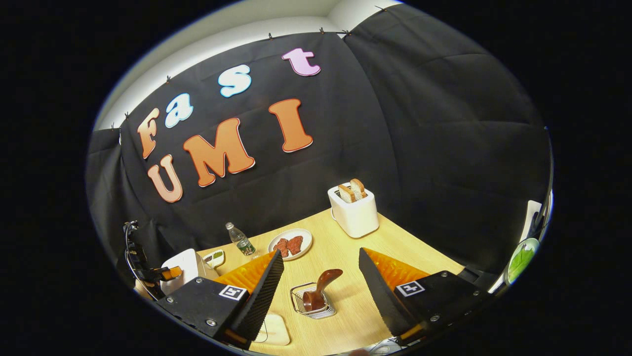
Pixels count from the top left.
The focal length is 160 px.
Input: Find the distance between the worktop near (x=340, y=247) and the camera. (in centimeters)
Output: 50.2 centimeters
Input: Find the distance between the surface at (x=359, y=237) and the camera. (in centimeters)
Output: 50.6 centimeters
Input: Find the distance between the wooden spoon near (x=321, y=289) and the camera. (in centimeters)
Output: 22.5 centimeters
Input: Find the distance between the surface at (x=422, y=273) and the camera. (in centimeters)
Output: 7.5 centimeters
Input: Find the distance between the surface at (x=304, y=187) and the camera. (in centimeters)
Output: 84.1 centimeters
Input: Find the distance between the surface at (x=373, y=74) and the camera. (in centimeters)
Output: 72.1 centimeters
